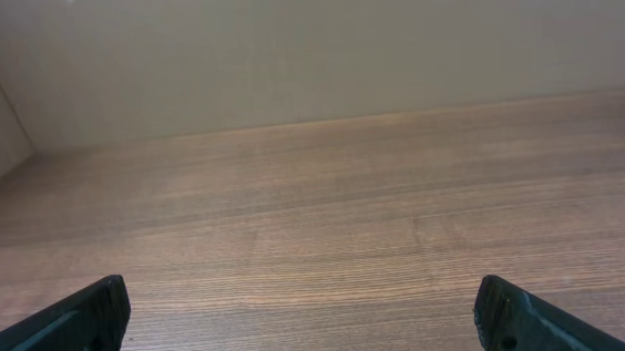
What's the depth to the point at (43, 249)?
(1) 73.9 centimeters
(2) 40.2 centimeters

(2) 40.2 centimeters

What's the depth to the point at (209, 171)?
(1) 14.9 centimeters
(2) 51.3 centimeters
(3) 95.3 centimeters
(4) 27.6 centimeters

(2) 51.3 centimeters

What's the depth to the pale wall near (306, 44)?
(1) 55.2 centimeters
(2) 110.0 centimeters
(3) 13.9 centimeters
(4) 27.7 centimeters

(1) 55.2 centimeters

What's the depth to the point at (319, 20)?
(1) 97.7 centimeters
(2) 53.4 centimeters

(2) 53.4 centimeters

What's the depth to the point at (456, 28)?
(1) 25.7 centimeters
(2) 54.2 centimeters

(2) 54.2 centimeters

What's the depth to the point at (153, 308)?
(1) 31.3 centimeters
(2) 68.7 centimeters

(1) 31.3 centimeters

